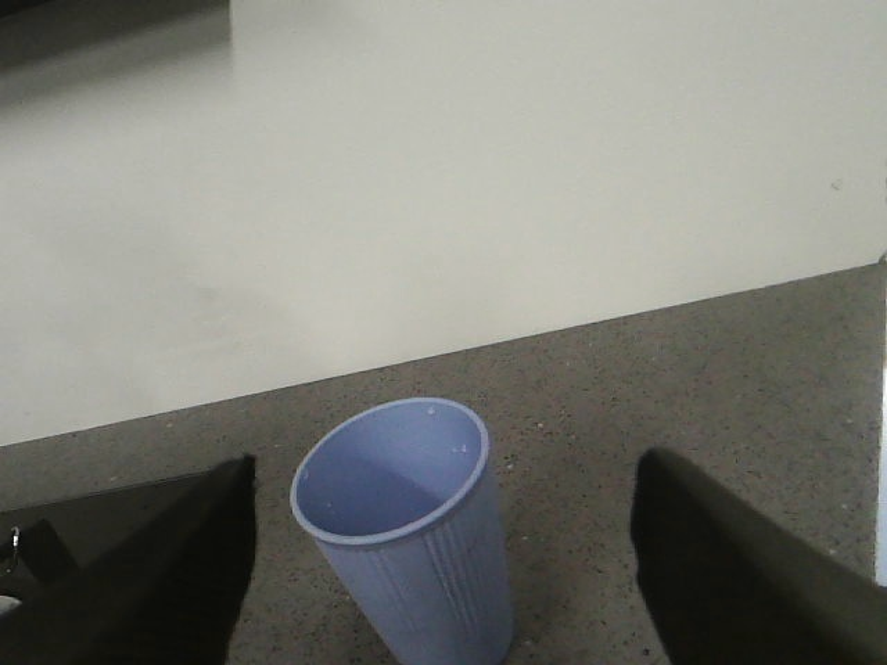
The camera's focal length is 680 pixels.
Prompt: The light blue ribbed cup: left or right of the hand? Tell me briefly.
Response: Should be left.

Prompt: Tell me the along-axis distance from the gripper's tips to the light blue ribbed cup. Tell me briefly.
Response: Approximately 18 centimeters.

